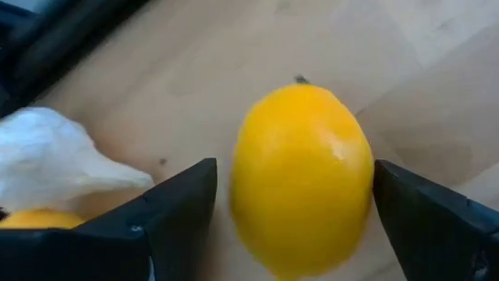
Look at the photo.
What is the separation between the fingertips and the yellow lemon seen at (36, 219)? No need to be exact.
11 centimeters.
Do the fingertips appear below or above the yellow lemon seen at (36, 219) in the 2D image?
Above.
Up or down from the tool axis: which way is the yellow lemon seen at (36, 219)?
Down.
